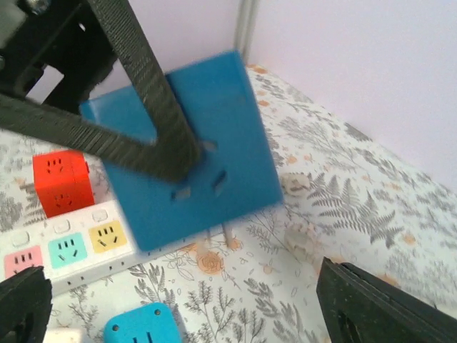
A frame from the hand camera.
[request] Is it false that the strip seen at (44, 253) sits right of the photo's centre?
[reply] yes
[request] If the picture were mirrored top-to-bottom, would the block seen at (195, 164) then sit nearer the bottom edge than the strip seen at (44, 253)?
[reply] yes
[request] Which of the block seen at (195, 164) or the strip seen at (44, 253) would a ball rolled straight from the camera at constant speed hit first, if aimed at each in turn?
[reply] the block
[request] From the camera's view, would pushing the strip seen at (44, 253) on its left side make it slide toward the block seen at (195, 164)?
[reply] yes
[request] In a depth visualization where nearer surfaces are drawn brighter, which would appear darker, the strip seen at (44, 253) or the block seen at (195, 164)?
[reply] the strip
